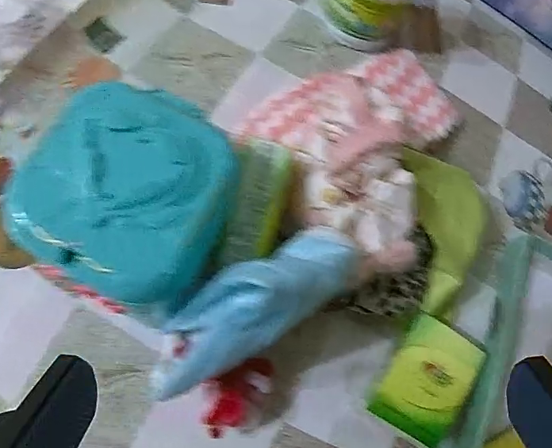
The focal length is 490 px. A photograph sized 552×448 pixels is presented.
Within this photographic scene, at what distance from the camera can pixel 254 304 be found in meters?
0.159

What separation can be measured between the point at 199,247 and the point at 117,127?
5.7cm

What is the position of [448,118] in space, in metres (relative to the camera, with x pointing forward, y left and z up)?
(0.324, -0.122, 0.075)

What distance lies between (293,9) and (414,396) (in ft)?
0.940

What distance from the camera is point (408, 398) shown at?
0.232 meters

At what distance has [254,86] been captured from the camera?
0.313 m

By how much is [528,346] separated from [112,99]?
281mm

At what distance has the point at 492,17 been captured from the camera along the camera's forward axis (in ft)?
1.332

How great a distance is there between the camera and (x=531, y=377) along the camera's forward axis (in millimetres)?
92

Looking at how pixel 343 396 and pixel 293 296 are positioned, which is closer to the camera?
pixel 293 296

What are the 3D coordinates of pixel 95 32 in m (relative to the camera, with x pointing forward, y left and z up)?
(0.290, 0.121, 0.126)

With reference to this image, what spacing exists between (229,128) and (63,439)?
234mm

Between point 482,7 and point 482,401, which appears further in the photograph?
point 482,7

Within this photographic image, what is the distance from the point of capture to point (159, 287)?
0.168m

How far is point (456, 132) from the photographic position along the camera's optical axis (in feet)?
1.105

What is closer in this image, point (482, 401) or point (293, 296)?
point (293, 296)

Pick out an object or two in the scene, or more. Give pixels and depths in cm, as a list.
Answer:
- teal box (127, 204): 17.2 cm

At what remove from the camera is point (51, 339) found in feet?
0.749
